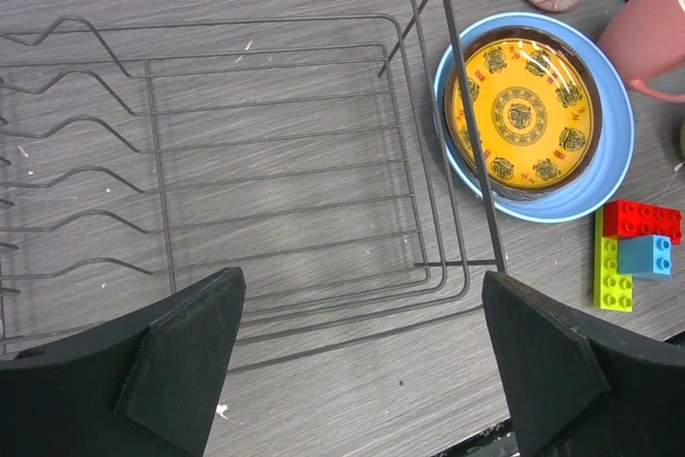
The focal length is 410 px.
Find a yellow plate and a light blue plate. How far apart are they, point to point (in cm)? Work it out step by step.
Yellow plate: pixel (533, 86), depth ≈ 37.7 cm
Light blue plate: pixel (583, 195), depth ≈ 37.4 cm
Gap across the image ≈ 11.1 cm
Depth gap = 37.7 − 37.4 = 0.3 cm
Total distance = √(gap across the image² + depth gap²) = √(11.1² + 0.3²) = 11.1 cm
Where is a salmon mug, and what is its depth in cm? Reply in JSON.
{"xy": [664, 33], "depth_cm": 34.2}
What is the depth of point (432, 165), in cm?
36.9
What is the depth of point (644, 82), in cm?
40.0
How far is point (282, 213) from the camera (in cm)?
33.6
